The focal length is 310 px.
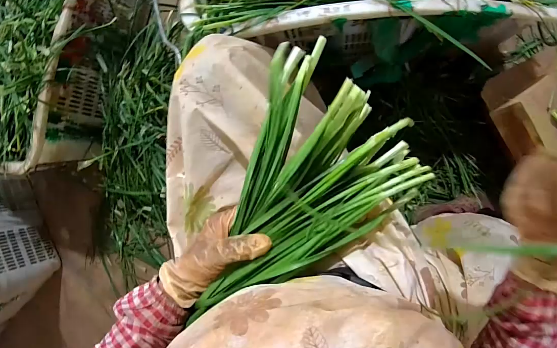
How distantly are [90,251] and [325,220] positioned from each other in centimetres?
89.7

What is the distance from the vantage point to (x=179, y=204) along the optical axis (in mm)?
385

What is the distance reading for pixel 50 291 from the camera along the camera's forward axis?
0.858 m

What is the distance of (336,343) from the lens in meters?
0.190

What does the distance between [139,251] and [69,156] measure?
0.349 m

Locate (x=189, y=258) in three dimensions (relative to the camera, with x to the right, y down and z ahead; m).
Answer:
(-0.091, 0.084, 0.300)

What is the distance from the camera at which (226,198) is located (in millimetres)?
373

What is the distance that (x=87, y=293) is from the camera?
893 mm

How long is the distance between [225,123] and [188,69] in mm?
81

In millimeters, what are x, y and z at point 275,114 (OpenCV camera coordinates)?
(-3, -53, 273)

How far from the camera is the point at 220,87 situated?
33.9cm

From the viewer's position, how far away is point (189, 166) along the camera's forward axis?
350mm

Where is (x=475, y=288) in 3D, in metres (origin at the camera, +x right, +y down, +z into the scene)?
(0.284, 0.159, 0.365)

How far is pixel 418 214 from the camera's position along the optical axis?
2.158 feet

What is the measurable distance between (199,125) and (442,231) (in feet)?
1.649

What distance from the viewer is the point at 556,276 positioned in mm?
159
